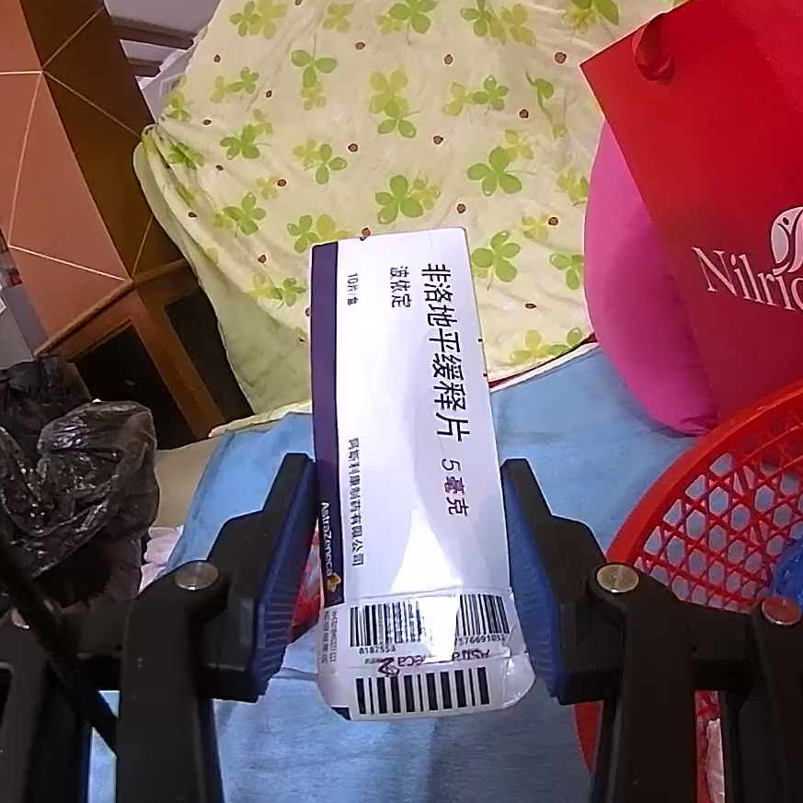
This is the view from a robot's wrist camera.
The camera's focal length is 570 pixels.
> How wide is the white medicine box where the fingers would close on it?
About 3.7 cm
